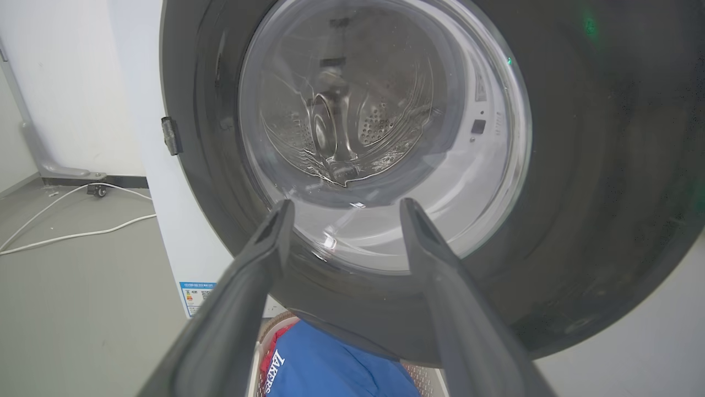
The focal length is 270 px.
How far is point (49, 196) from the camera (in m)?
0.92
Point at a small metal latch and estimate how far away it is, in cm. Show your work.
Location: (169, 131)
Opposite edges: (166, 117), (175, 154)
Span in pixels = √((175 - 166)² + (154 - 117)²) = 38 px
Physical span ≈ 4.7 cm
Depth = focal length × physical span / span in pixels = 270 × 4.7 / 38 = 33.4 cm
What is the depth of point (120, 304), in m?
0.62
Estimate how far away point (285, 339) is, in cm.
44.8
